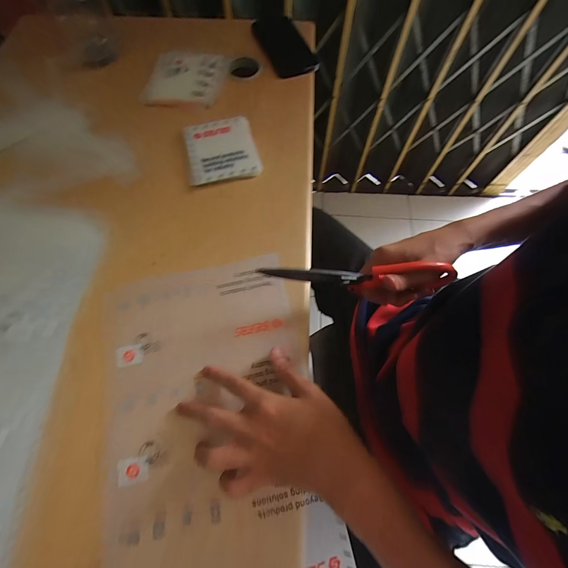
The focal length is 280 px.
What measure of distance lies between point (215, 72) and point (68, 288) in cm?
40.2

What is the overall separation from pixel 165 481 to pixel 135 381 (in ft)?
0.329

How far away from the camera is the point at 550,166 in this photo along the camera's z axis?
1.501 meters

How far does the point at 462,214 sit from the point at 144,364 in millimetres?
1453

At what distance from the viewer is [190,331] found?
31.5 centimetres

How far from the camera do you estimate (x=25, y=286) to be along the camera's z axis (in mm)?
329

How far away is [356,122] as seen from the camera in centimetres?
100.7

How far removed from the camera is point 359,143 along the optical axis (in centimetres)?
108.3

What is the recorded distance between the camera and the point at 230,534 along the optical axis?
0.807 feet

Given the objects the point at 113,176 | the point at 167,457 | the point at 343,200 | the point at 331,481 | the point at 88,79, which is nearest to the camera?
the point at 331,481

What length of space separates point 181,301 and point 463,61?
1.068 m

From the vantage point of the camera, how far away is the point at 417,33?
2.505 ft

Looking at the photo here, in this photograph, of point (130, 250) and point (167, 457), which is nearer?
point (167, 457)

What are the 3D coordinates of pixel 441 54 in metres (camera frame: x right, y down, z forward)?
(0.462, -0.675, 0.813)

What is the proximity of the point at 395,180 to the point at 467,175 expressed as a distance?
11.62 inches

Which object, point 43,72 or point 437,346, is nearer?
point 437,346

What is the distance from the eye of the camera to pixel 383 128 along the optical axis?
1026 mm

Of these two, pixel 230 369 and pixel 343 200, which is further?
pixel 343 200

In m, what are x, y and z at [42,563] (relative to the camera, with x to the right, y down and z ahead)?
(-0.207, 0.240, 0.238)

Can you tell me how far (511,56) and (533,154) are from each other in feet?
1.510

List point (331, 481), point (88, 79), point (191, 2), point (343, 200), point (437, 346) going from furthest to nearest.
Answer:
point (343, 200)
point (191, 2)
point (88, 79)
point (437, 346)
point (331, 481)

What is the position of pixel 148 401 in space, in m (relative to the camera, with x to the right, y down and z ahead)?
(-0.140, 0.122, 0.288)

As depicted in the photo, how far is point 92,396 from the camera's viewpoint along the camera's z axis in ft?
0.948
